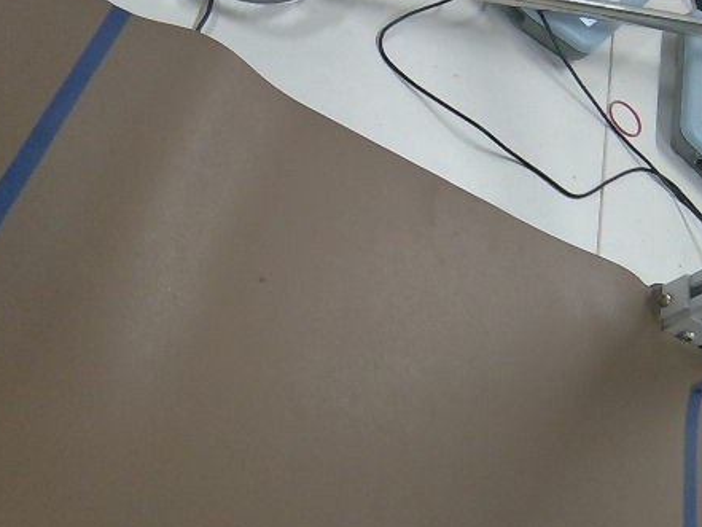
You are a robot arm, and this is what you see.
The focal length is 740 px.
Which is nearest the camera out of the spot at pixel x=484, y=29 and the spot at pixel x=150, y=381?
spot at pixel x=150, y=381
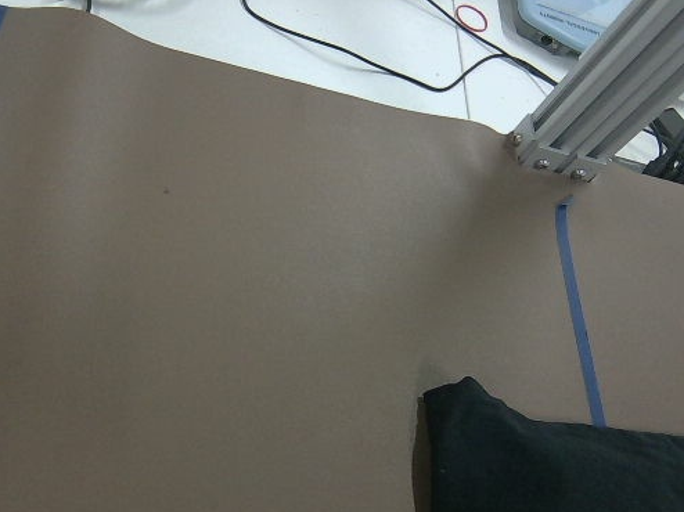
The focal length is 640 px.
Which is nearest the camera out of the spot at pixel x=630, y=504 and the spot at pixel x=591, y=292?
spot at pixel x=630, y=504
